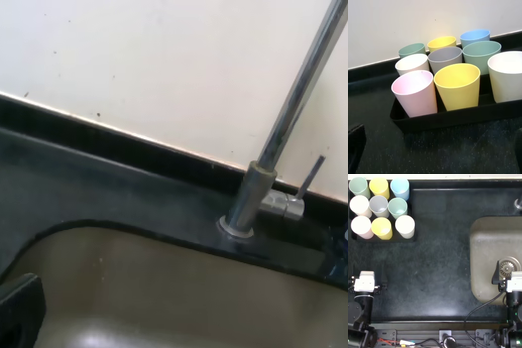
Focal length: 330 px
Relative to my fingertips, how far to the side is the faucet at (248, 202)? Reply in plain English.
It's 34 millimetres right.
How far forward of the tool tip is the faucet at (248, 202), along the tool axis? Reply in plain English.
Looks like 245 millimetres.
